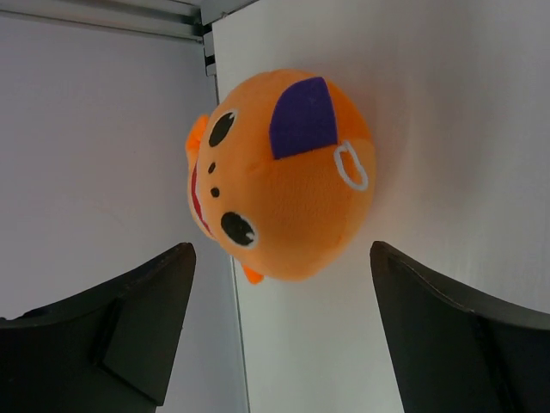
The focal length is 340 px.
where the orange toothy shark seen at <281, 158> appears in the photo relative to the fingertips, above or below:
above
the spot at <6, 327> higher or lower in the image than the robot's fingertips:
lower
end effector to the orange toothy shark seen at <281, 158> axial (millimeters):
22
